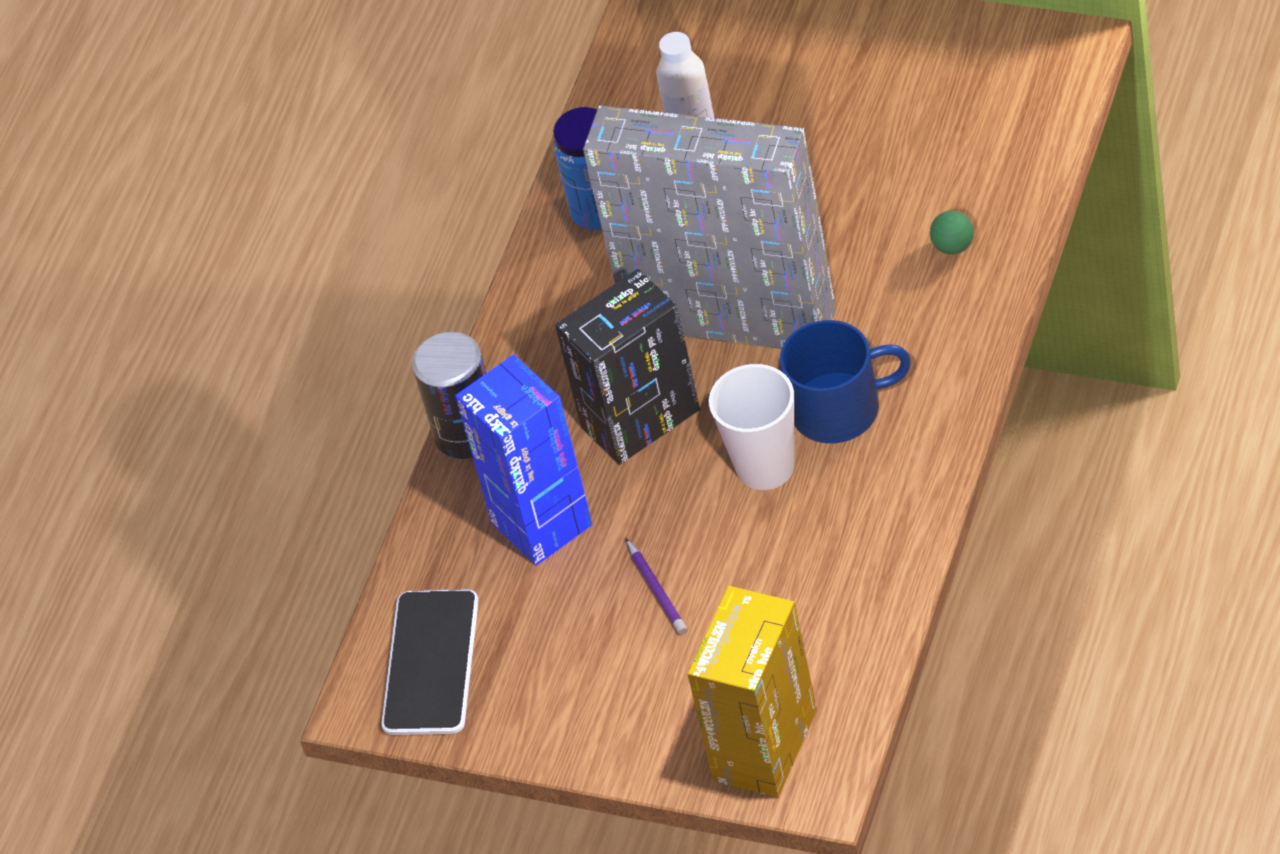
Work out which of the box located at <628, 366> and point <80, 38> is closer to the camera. box located at <628, 366>
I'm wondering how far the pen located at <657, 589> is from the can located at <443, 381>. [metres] 0.28
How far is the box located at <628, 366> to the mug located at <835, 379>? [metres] 0.23
